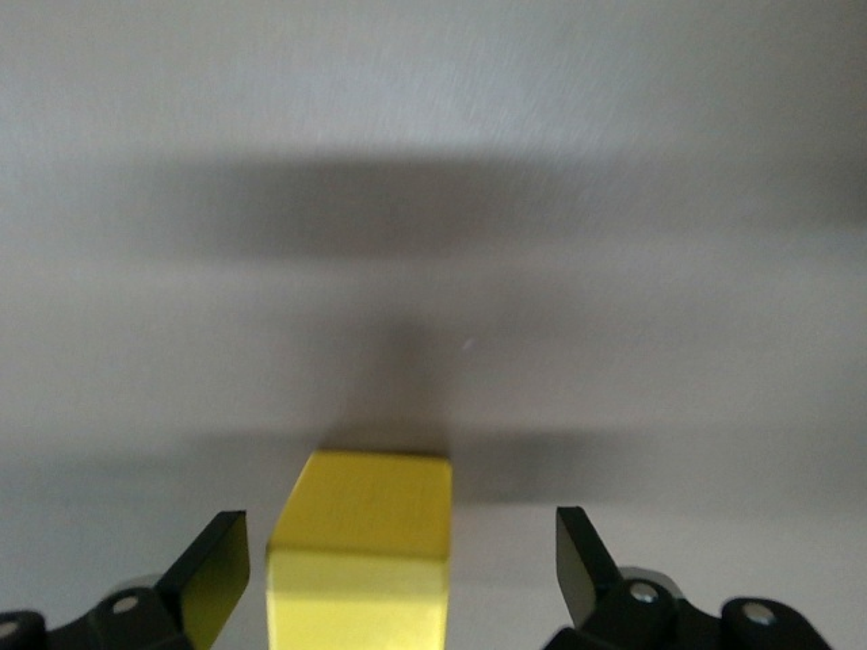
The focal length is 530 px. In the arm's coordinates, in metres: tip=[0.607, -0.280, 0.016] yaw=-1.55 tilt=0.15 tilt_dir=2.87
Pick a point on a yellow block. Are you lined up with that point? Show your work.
Yellow block: at (359, 540)
Going straight down, the gripper lands at: (402, 517)
Gap right in the picture ~ -0.010 m
Gap up in the picture ~ 0.006 m, after correcting for the viewing angle (in raw pixels, the point is below the landing spot)
Picture right, in the arm's axes = (cos(yaw), sin(yaw)) = (cos(-1.55), sin(-1.55)) = (0.021, -1.000)
Picture up, in the arm's axes = (-sin(yaw), cos(yaw)) = (1.000, 0.021)
Move = gap right * picture right + gap up * picture up = -0.010 * (0.021, -1.000) + 0.006 * (1.000, 0.021) = (0.006, 0.010) m
New position = tip + move = (0.607, -0.280) + (0.006, 0.010) = (0.613, -0.270) m
Distance to move = sqrt(0.006**2 + 0.010**2) = 0.012 m
Lined up (within 0.02 m)? 0.012 < 0.02, so yes
